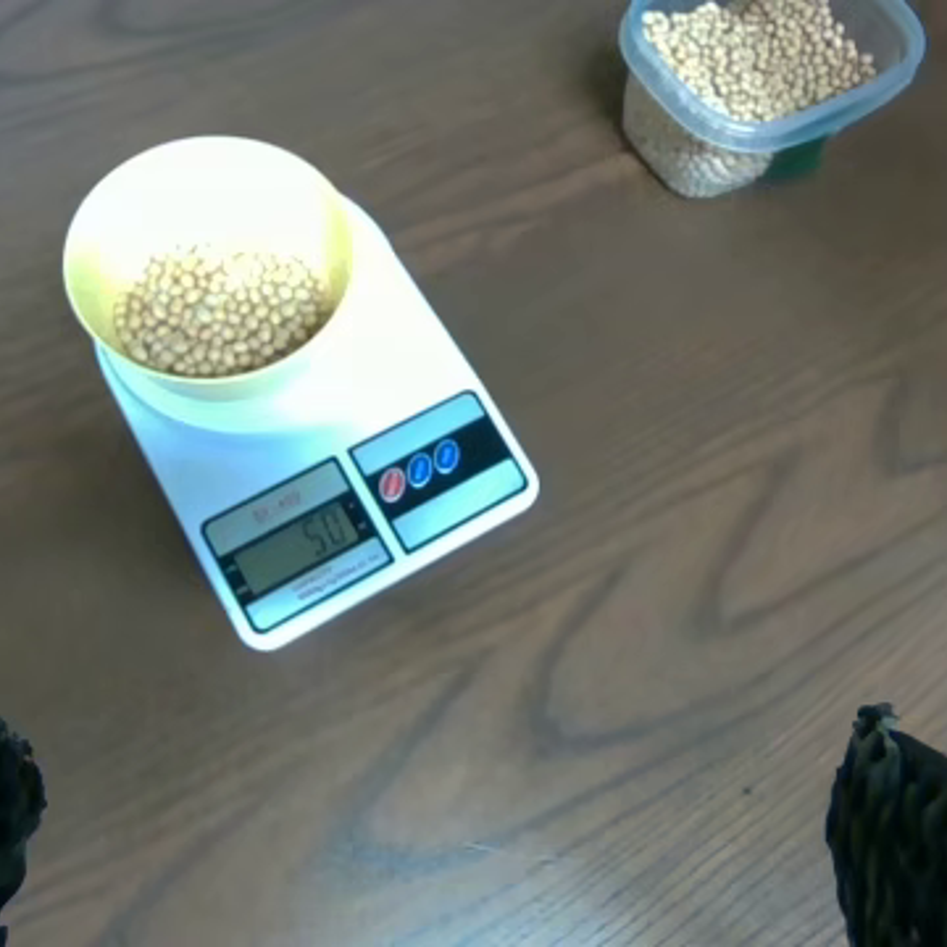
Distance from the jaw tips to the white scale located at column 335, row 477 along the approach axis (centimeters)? Estimated 27.1 centimeters.
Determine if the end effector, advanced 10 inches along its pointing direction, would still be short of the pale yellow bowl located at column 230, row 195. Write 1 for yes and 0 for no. 1
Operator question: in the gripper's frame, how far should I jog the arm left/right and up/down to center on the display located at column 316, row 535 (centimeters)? The in-plane displacement from the gripper axis to the display located at column 316, row 535 amounts to 5.5 centimeters to the left and 11.5 centimeters down.
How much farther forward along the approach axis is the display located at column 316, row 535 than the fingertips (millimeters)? Close to 253 millimeters.
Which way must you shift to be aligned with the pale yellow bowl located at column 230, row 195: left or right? Pretty sure it's left.
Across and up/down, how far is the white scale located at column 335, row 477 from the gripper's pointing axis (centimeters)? It's 4.8 centimeters to the left and 9.6 centimeters down in the gripper's frame.
